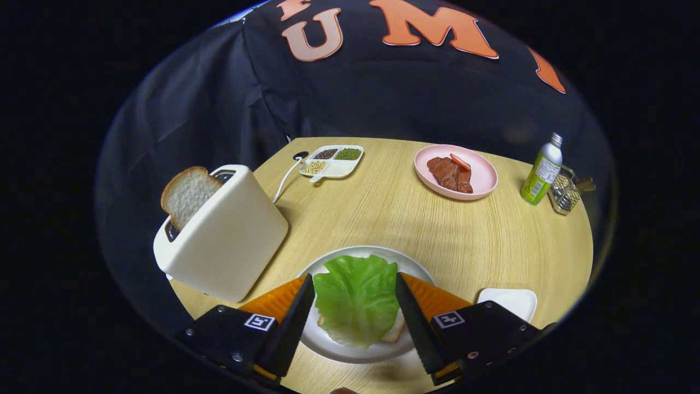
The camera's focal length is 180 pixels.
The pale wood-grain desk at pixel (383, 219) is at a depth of 32.0 cm.
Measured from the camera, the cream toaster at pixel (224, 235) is 18.6 cm away.
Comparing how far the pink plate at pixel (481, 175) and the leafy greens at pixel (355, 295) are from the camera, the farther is the pink plate.
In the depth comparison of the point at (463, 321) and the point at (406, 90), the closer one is the point at (463, 321).
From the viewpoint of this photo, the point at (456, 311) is 6.7 cm away.
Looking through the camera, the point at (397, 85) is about 47.2 cm away.
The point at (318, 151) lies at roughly 54.3 cm from the camera.
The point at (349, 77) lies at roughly 52.8 cm from the camera.
